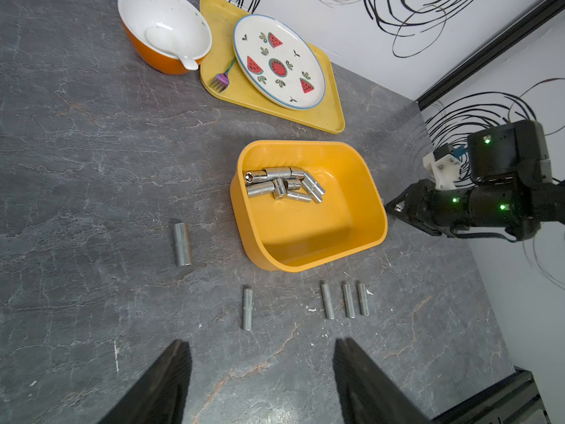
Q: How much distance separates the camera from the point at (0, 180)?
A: Approximately 20.5 cm.
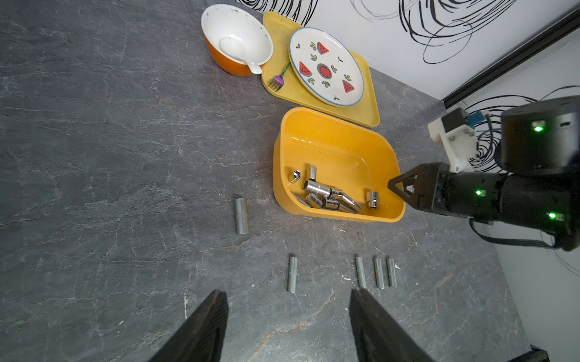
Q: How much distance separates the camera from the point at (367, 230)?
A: Approximately 39.0 cm.
